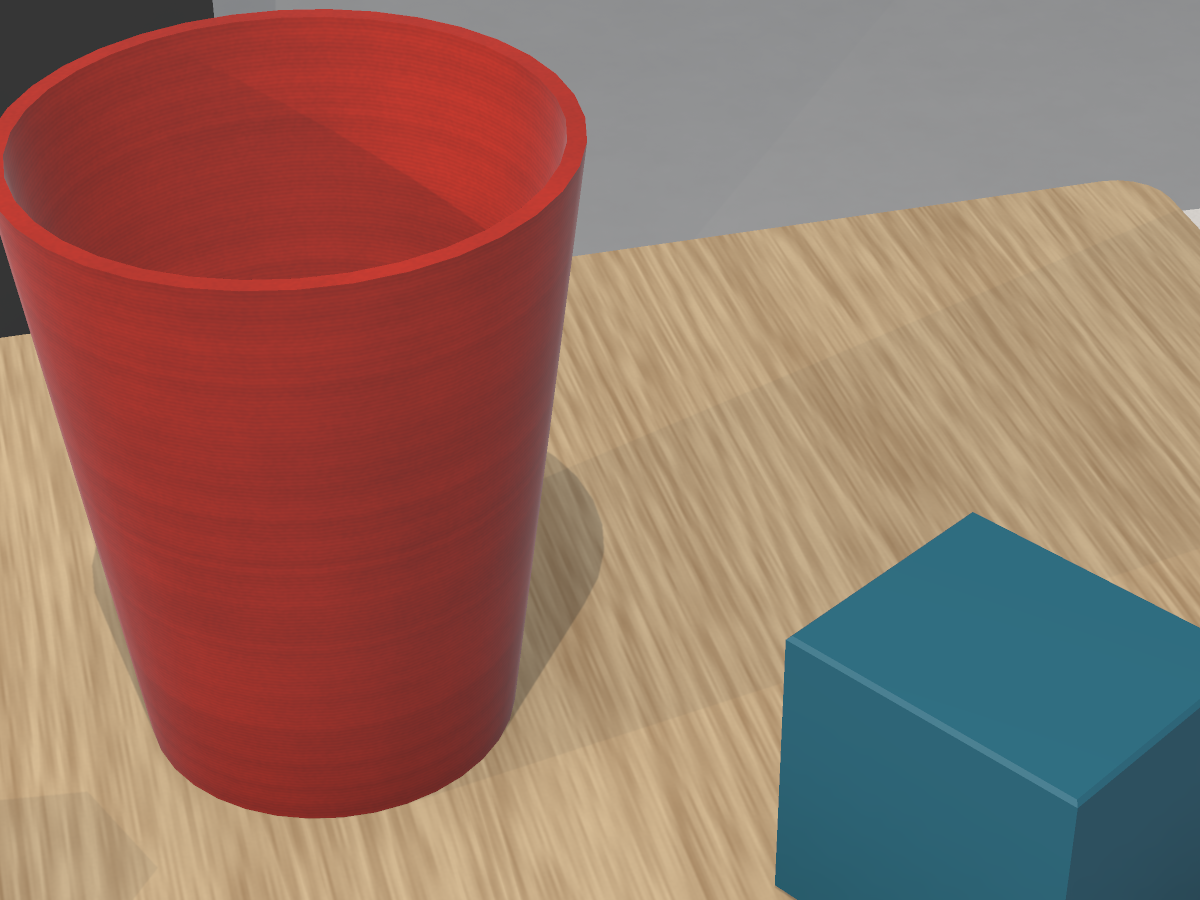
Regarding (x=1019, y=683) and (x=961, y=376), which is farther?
(x=961, y=376)

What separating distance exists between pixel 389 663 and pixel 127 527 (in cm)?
4.6

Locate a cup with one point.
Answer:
(307,414)

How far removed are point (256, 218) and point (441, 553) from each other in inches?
3.07

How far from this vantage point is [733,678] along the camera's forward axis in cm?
45.4

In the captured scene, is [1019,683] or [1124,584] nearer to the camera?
[1019,683]

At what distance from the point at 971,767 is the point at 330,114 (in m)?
0.155

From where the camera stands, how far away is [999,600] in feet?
1.274

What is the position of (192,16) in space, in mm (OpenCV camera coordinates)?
(-226, -240, 1432)

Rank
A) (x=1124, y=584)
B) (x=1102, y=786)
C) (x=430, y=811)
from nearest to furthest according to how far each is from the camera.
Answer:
(x=1102, y=786), (x=430, y=811), (x=1124, y=584)

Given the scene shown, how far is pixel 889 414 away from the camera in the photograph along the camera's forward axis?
20.56 inches

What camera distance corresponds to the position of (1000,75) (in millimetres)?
2524

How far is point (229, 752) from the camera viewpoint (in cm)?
41.8

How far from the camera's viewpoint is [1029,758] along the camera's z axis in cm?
35.9

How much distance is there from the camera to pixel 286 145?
1.422 feet

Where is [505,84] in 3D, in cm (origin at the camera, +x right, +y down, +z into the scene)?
(-1.5, -5.8, 41.3)

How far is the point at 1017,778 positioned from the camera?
14.09 inches

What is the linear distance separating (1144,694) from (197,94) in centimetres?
18.0
